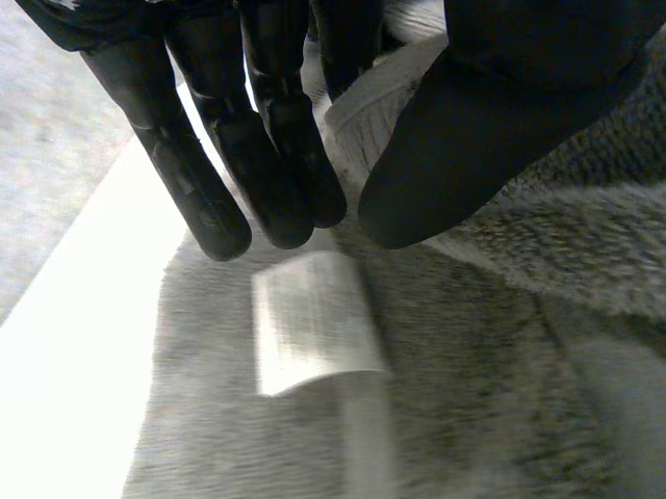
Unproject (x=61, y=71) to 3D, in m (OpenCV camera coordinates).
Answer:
(-0.463, -0.310, 0.689)

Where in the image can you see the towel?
[500, 394]

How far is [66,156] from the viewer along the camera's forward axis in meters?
0.655

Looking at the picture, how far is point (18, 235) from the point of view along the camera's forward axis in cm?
56.6

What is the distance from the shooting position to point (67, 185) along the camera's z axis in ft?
2.110

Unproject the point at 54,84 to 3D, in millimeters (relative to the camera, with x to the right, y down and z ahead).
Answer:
(-464, -280, 672)

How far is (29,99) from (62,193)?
0.514 ft

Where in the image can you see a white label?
(312, 333)

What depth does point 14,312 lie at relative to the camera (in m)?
0.529

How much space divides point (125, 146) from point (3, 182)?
0.221 m

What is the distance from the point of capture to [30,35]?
66.2 cm

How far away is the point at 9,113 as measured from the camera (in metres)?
0.603

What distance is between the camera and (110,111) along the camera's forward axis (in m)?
0.746

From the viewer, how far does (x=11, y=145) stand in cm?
59.2
